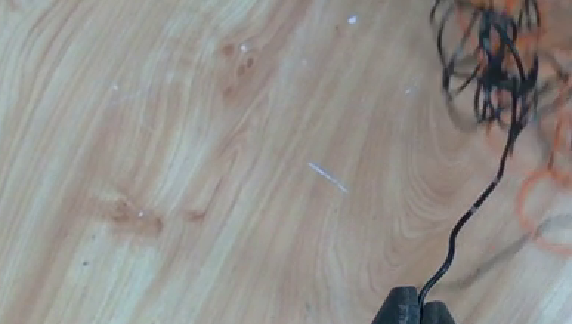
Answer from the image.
**Question:** In this picture, how far from the camera is the point at column 27, row 99? A rough figure will do. Don't use digits.
**Answer:** Three hundred thirty-four millimetres

**Question:** distance the point at column 27, row 99 and the point at column 93, row 314
A rough figure will do. Don't use digits.
**Answer:** One hundred six millimetres

**Question:** Let me know the depth of the point at column 420, row 2. A rough figure will do. Don't use digits.
**Answer:** Two hundred eighty-five millimetres

**Question:** Can you tell how much farther the camera is from the point at column 21, row 73 than from the point at column 522, row 321? A rough figure will do. Don't use digits.
**Answer:** Fifty-six millimetres

**Question:** What depth does the camera see the point at column 450, row 198 at? A rough figure will do. Don't use digits.
**Answer:** Two hundred eighty-five millimetres

**Question:** Checking: how far is the point at column 297, row 43 from my camera right now? A rough figure will do. Don't use digits.
**Answer:** Three hundred millimetres

